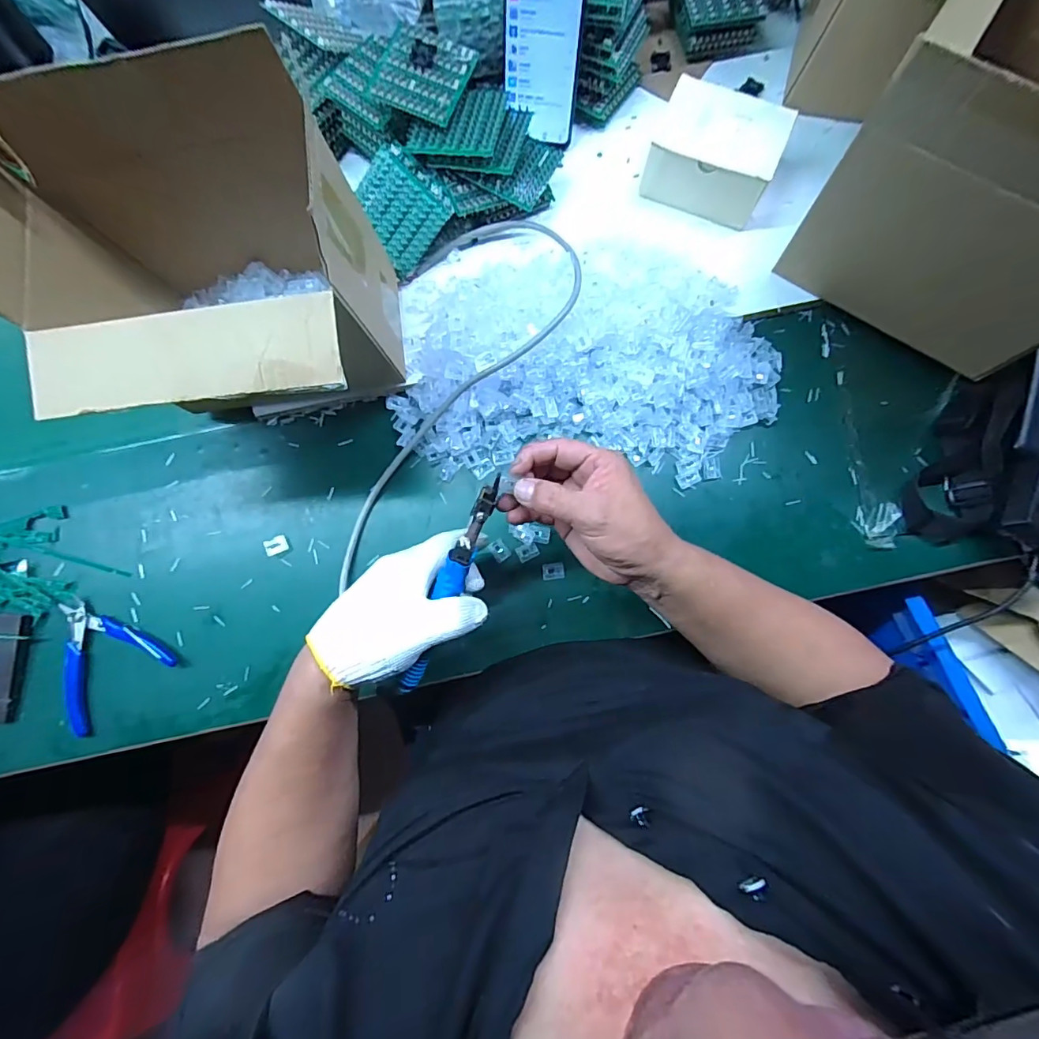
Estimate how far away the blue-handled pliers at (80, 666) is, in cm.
46.7
